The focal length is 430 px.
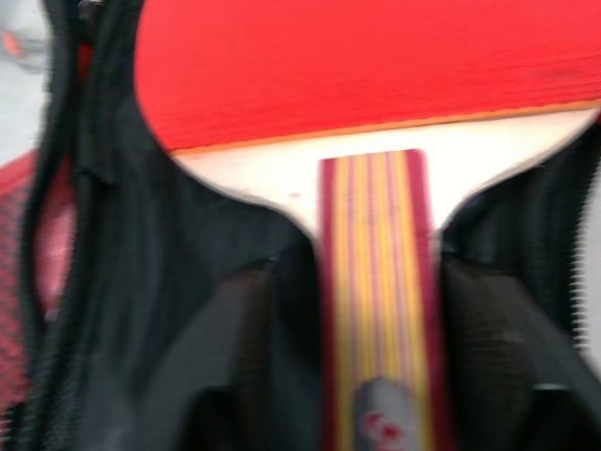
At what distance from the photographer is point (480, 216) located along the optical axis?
10.2 cm

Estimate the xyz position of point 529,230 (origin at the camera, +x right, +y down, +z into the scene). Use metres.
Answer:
(0.055, 0.001, 0.101)

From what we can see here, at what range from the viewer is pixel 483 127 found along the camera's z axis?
0.341ft

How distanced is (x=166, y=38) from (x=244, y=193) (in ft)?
0.206

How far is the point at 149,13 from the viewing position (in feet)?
0.463

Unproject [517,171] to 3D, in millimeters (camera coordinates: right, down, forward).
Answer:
(51, -13, 99)

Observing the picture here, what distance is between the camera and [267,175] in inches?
4.44

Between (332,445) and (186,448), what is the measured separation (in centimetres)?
3.2

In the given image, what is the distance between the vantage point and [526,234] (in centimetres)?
10.0

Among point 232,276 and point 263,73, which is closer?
point 232,276

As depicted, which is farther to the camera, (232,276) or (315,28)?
(315,28)

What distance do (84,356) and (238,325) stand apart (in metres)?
0.077

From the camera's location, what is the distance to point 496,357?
0.066m

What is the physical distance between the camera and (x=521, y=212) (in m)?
0.102

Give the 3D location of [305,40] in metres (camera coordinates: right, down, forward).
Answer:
(0.002, -0.054, 0.124)

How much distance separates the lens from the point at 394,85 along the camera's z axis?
0.368 feet

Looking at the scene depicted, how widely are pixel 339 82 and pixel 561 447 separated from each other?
0.095 m

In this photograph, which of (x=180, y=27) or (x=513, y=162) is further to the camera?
(x=180, y=27)

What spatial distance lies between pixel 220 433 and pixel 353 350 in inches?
1.22

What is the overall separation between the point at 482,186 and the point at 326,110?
0.045 metres

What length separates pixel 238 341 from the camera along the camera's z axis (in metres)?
0.066
